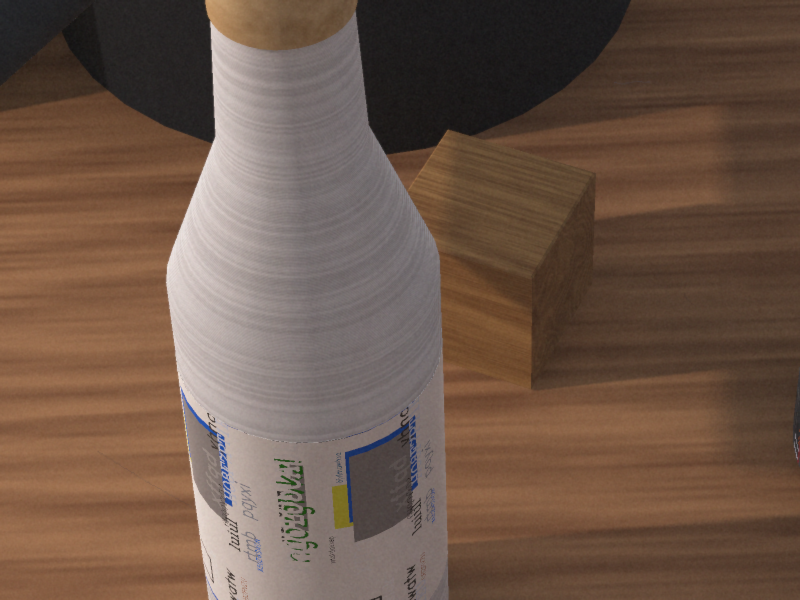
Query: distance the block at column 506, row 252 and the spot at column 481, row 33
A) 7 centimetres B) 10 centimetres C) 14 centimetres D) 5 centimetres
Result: B
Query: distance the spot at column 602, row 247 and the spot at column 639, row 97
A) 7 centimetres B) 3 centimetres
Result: A
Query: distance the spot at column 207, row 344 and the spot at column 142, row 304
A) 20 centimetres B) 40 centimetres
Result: A
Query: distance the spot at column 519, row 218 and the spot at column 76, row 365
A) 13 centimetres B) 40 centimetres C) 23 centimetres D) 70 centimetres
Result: A
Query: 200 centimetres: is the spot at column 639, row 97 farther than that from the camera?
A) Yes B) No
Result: B
